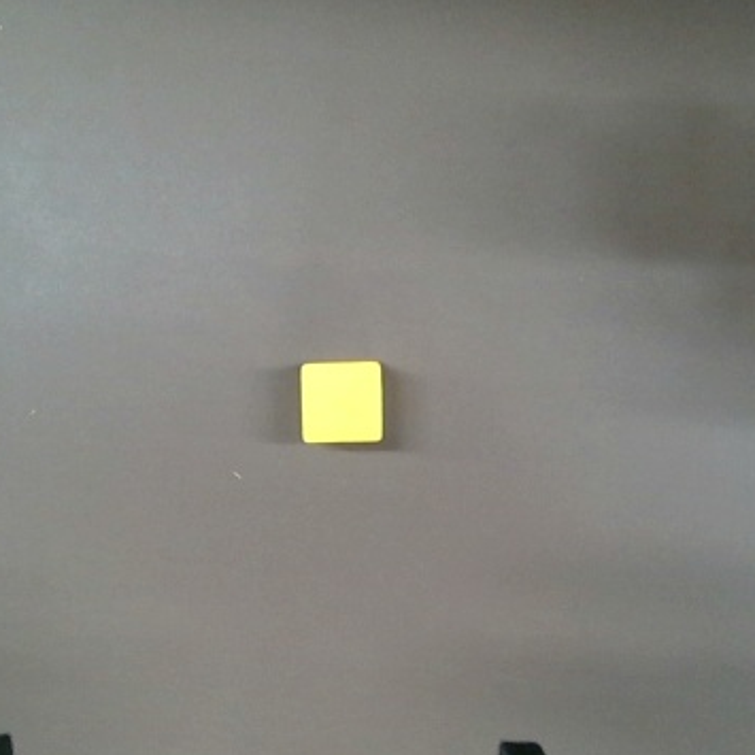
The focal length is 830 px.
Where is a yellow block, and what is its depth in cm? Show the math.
Location: (343, 390)
Opposite edges: (341, 362), (341, 443)
Apparent size = 443 - 362 = 81 px
Real size: about 5.0 cm
Distance from the camera = focal length * real size / apparent size = 830 * 5.0 / 81 = 51.2 cm
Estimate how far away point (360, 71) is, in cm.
53.0
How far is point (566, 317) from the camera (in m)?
0.543
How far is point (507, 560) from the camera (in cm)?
56.8
